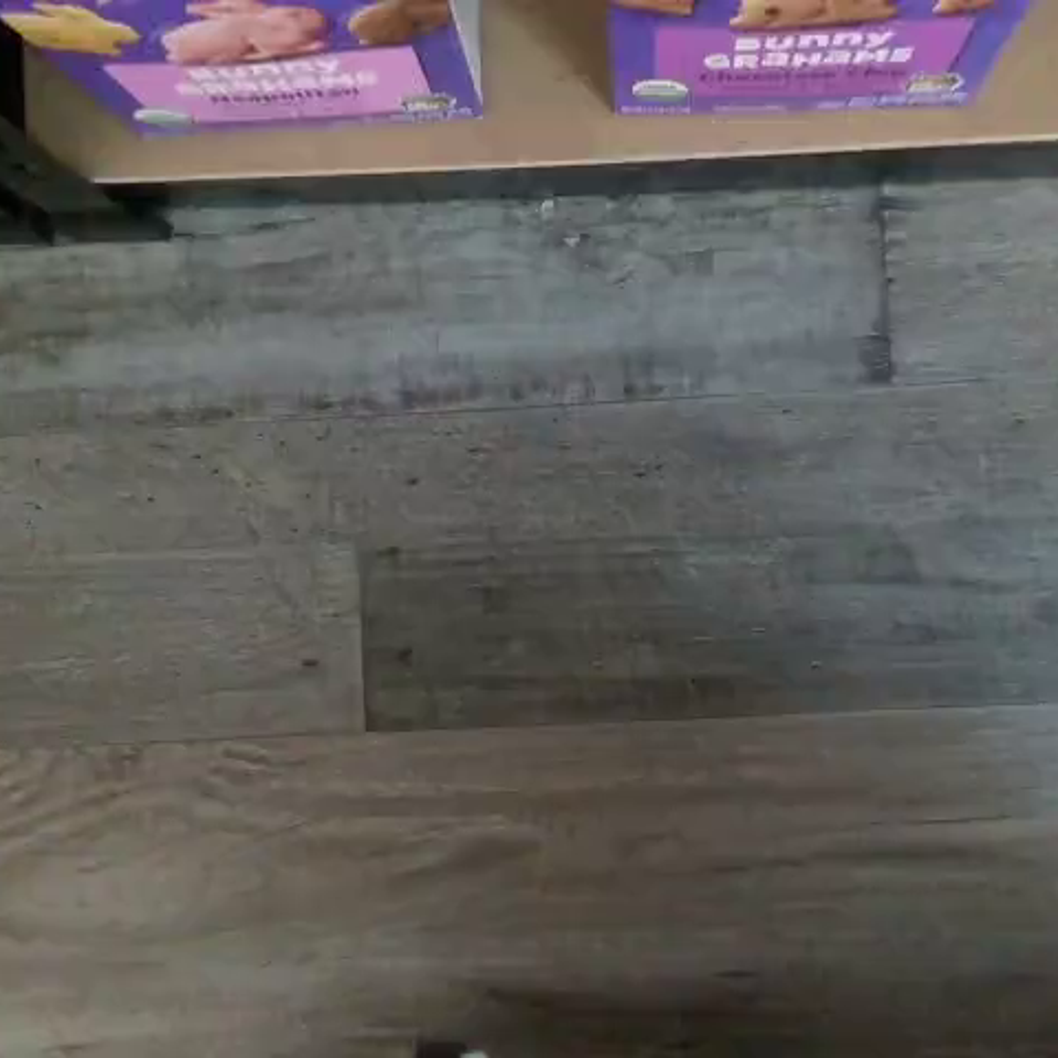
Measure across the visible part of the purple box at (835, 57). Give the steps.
Physical span ≈ 13.6 cm
Edge pixels: (613, 57), (997, 57)
Apparent span = 997 - 613 = 384 px
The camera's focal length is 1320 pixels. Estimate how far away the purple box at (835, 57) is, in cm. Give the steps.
Distance from the camera = focal length · physical span / apparent span = 1320 · 13.6 / 384 = 46.8 cm
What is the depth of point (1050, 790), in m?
0.57
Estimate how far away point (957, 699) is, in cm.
57.5
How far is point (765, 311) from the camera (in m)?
0.59
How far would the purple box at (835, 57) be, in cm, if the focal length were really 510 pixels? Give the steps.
Distance from the camera = focal length · physical span / apparent span = 510 · 13.6 / 384 = 18.1 cm
